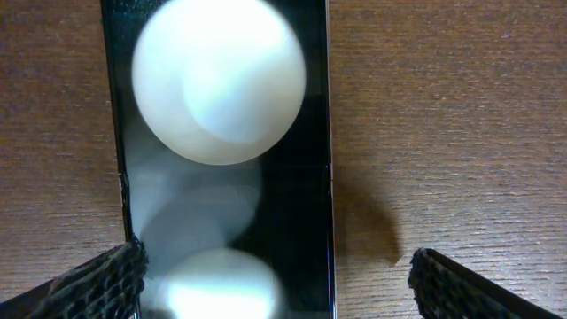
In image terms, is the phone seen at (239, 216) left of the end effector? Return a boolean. true
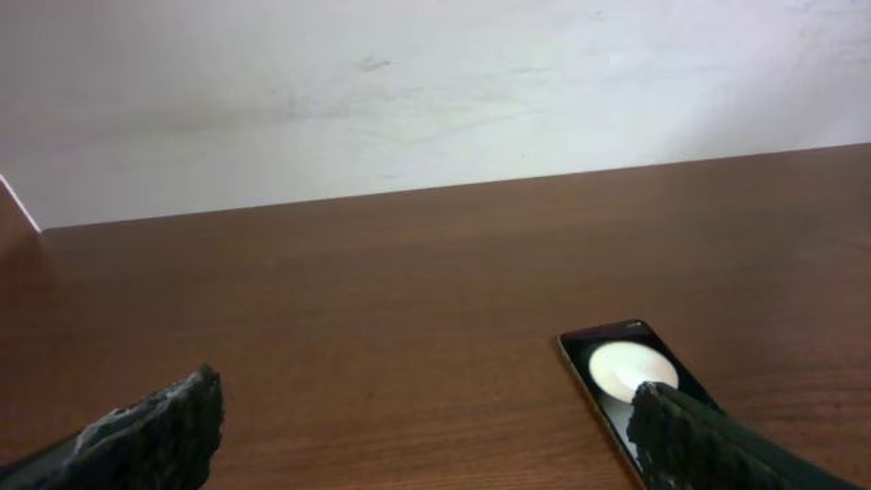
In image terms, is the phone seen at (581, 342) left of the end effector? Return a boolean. false
